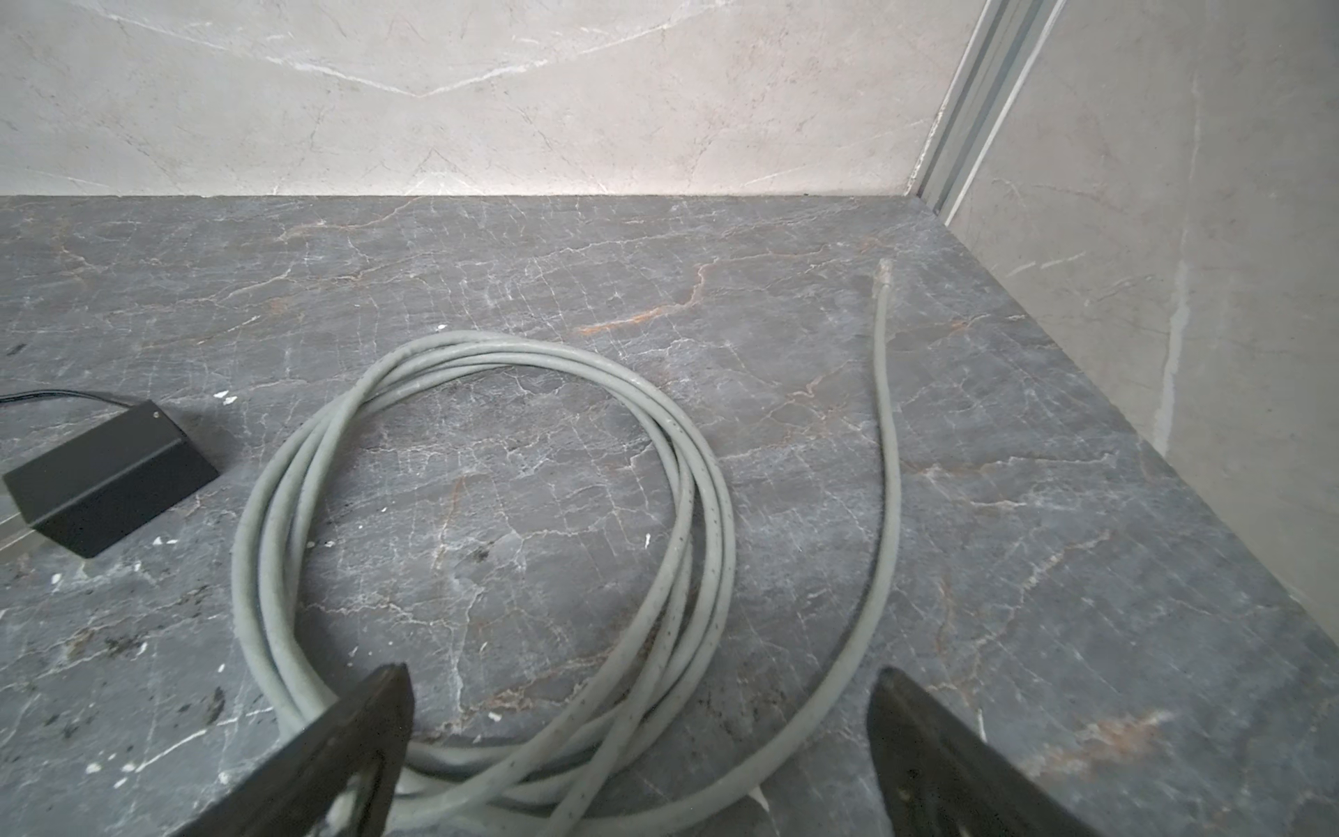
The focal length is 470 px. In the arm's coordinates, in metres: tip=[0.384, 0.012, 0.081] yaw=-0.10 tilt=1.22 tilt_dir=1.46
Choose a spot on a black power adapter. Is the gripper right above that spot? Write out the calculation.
Black power adapter: at (109, 475)
Going straight down, the gripper lands at: (629, 755)
Offset right in the image ≈ -0.204 m
Offset up in the image ≈ 0.084 m
Image right, in the arm's axes = (cos(yaw), sin(yaw)) = (cos(-0.10), sin(-0.10)) = (0.995, -0.100)
Image up, in the arm's axes = (-sin(yaw), cos(yaw)) = (0.100, 0.995)
Move = offset right × image right + offset up × image up = -0.204 × (0.995, -0.100) + 0.084 × (0.100, 0.995) = (-0.195, 0.104) m
New position = tip + move = (0.384, 0.012) + (-0.195, 0.104) = (0.189, 0.116) m
Length of the move = √((-0.195)² + 0.104²) = 0.221 m
Lined up (within 0.02 m)? 0.221 ≥ 0.02, so no
